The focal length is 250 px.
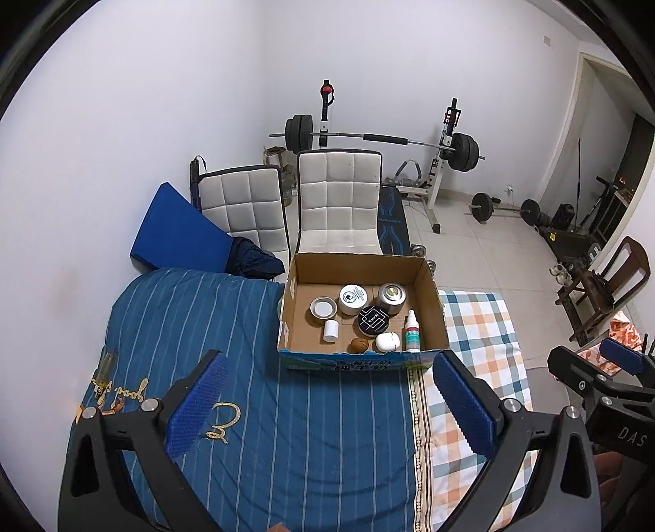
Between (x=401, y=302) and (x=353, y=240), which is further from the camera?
(x=353, y=240)

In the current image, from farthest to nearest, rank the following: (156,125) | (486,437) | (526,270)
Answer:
(526,270), (156,125), (486,437)

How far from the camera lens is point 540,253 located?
1871 millimetres

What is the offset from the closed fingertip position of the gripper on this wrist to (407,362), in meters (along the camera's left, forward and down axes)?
(-0.159, 0.340, 0.136)

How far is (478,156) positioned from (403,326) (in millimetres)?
1695

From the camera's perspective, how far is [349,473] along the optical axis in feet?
1.222

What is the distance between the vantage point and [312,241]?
3.994 feet

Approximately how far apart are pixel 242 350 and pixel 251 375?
65 millimetres

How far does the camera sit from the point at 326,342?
1.822ft

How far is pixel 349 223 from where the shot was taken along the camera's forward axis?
1.247 metres

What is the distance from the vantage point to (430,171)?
1955mm

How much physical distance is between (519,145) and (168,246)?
2857mm

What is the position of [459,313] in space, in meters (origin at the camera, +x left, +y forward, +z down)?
(-0.352, 0.607, 0.096)

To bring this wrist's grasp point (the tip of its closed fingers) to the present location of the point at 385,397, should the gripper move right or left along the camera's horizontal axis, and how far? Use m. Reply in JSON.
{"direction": "right", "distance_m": 0.118}

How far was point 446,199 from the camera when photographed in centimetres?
228.8

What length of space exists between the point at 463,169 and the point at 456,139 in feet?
0.788

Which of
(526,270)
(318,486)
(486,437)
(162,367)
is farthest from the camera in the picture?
(526,270)

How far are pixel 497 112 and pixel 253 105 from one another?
6.713 ft

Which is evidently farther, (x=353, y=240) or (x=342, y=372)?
(x=353, y=240)

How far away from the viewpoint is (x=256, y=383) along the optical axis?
1.601ft

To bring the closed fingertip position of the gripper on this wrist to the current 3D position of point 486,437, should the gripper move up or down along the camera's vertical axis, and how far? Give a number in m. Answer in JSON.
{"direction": "down", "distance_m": 0.020}

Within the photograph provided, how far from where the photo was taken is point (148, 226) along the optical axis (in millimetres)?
639

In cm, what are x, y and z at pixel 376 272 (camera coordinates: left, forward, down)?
(-11.9, 62.8, -1.3)

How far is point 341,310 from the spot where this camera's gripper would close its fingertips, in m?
0.478

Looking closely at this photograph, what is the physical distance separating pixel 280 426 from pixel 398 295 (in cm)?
39.0

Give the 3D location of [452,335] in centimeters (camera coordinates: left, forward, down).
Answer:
(-31.3, 56.9, 14.5)

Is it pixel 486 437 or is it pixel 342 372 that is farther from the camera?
pixel 342 372
